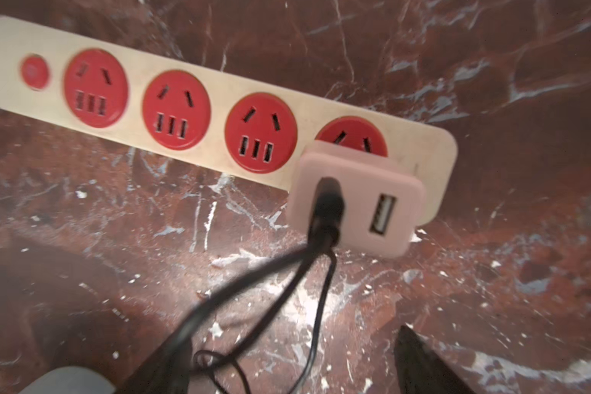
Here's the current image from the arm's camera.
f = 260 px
Question: Swinging the camera to the right, is the power strip lost from view earlier or later than the middle of the current shot?
Answer: later

Question: Which half of the frame is the worse place to drop a tool that must not touch the power strip, left or right?
Answer: right

Question: If the camera fired its flash, would the power strip catch less of that light than the pale USB charging adapter?
Answer: yes

Question: Leaving out the nearer of the pale USB charging adapter and the power strip to the camera, is the power strip the one left?
Answer: yes

